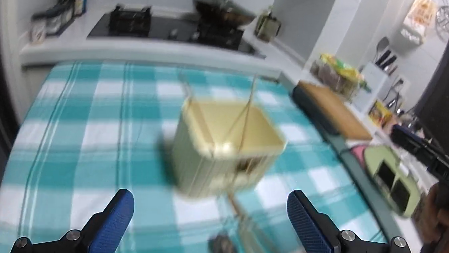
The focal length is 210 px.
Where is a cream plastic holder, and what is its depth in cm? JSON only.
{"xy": [227, 145], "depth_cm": 45.1}
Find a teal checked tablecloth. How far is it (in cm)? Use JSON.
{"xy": [83, 121], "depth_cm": 39.3}
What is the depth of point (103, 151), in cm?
35.6
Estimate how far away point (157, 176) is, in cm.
35.7
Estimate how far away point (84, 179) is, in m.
0.304
